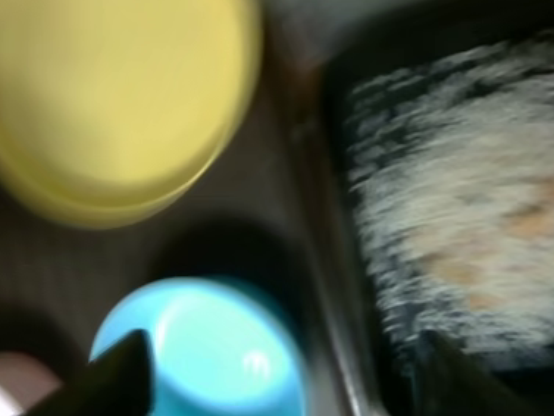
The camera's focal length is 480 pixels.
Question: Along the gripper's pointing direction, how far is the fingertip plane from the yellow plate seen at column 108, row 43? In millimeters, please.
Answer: About 221 mm

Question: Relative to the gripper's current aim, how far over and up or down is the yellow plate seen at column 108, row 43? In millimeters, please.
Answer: Left by 102 mm, then up by 38 mm

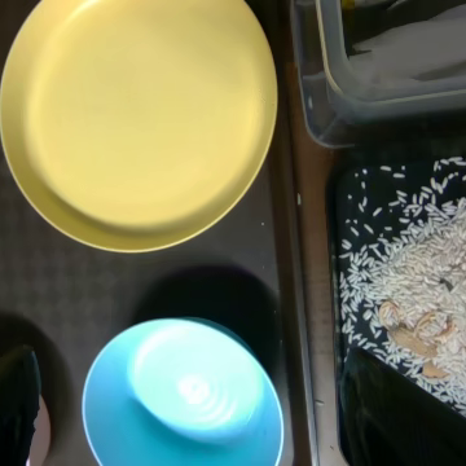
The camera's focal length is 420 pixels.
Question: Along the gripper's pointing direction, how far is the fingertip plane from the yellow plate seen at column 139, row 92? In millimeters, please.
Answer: About 221 mm

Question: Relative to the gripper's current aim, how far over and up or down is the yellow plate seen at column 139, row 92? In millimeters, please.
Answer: Left by 32 mm, then up by 39 mm

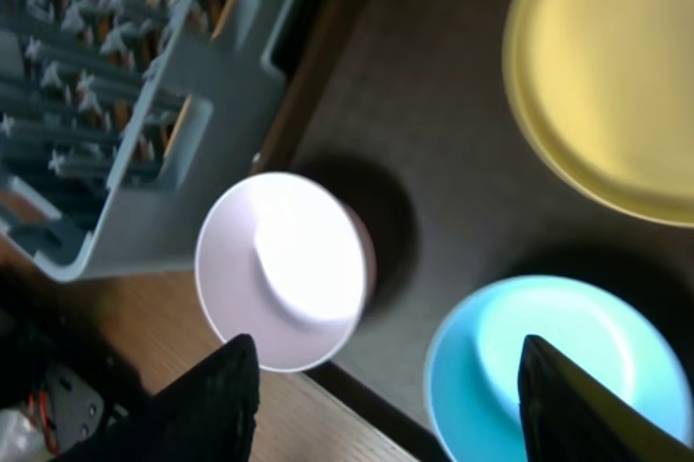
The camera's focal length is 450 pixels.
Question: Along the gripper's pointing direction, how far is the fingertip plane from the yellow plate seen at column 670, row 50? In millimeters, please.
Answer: About 181 mm

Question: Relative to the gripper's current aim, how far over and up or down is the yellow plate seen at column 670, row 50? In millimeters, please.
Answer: Right by 152 mm, then up by 48 mm

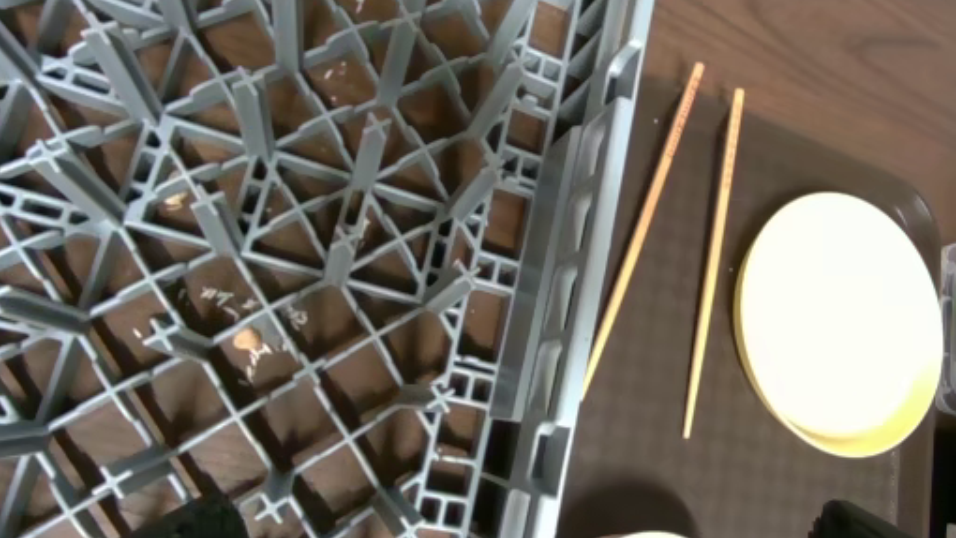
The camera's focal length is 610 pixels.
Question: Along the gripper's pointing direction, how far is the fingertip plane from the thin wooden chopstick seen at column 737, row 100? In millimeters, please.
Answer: About 370 mm

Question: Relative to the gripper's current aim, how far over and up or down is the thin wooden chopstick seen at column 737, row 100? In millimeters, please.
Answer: Right by 144 mm, then up by 20 mm

